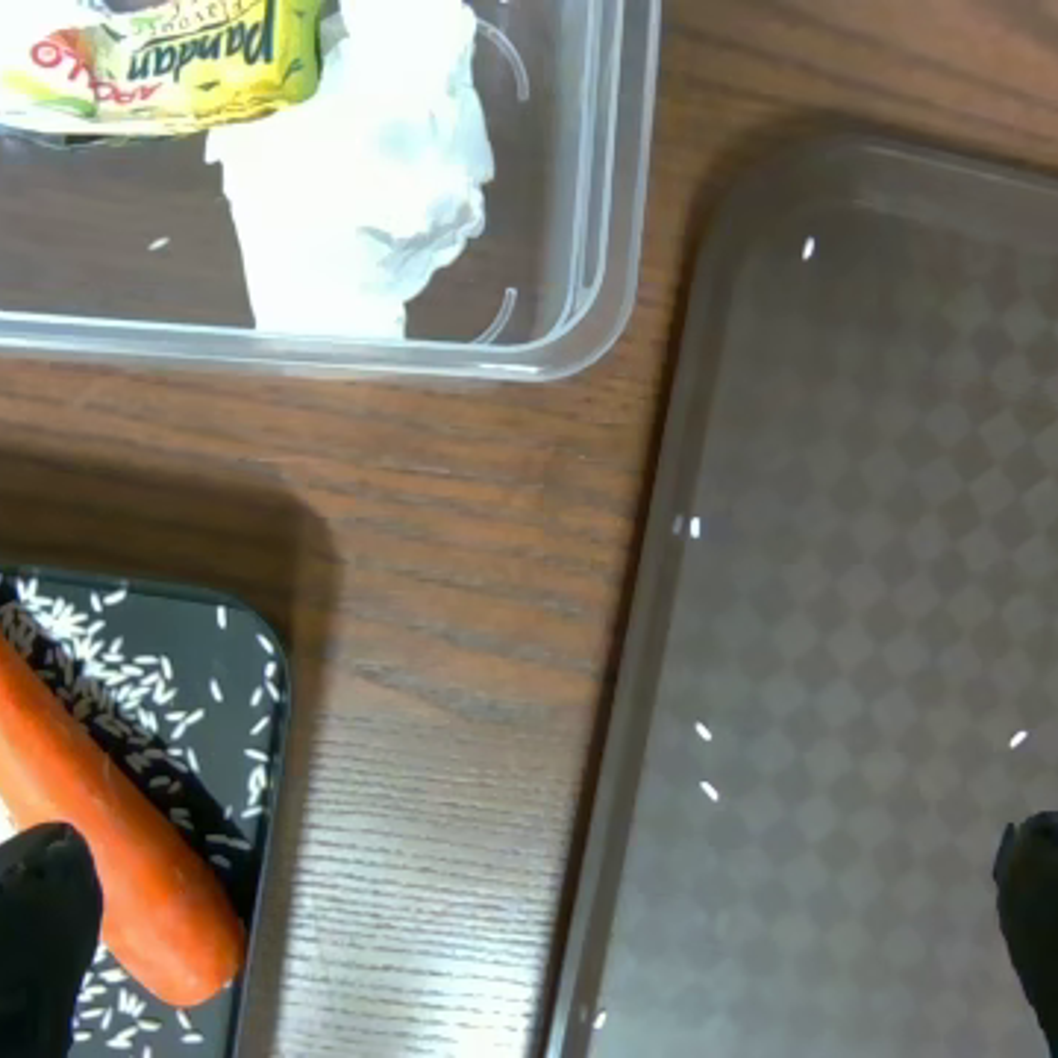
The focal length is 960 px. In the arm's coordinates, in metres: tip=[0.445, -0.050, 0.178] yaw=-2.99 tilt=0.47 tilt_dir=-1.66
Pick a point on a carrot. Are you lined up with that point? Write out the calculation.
Carrot: pixel (168, 927)
Where the gripper would land: (472, 645)
Gap right in the picture ≈ -0.079 m
Gap up in the picture ≈ -0.070 m
Picture right, in the arm's axes = (cos(yaw), sin(yaw)) = (cos(-2.99), sin(-2.99)) = (-0.989, -0.151)
Picture up, in the arm's axes = (-sin(yaw), cos(yaw)) = (0.151, -0.989)
Move = gap right · picture right + gap up · picture up = -0.079 · (-0.989, -0.151) + (-0.070) · (0.151, -0.989) = (0.068, 0.081) m
Goal = tip + move = (0.445, -0.050) + (0.068, 0.081) = (0.513, 0.031) m
Distance to move = √(0.068² + 0.081²) = 0.106 m
Lined up (within 0.02 m)? 0.106 ≥ 0.02, so no
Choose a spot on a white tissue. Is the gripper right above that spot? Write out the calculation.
White tissue: pixel (357, 171)
Where the gripper would land: (472, 645)
Gap right in the picture ≈ -0.032 m
Gap up in the picture ≈ 0.126 m
Picture right, in the arm's axes = (cos(yaw), sin(yaw)) = (cos(-2.99), sin(-2.99)) = (-0.989, -0.151)
Picture up, in the arm's axes = (-sin(yaw), cos(yaw)) = (0.151, -0.989)
Move = gap right · picture right + gap up · picture up = -0.032 · (-0.989, -0.151) + 0.126 · (0.151, -0.989) = (0.051, -0.120) m
Goal = tip + move = (0.445, -0.050) + (0.051, -0.120) = (0.496, -0.170) m
Distance to move = √(0.051² + (-0.120)²) = 0.130 m
Lined up (within 0.02 m)? 0.130 ≥ 0.02, so no
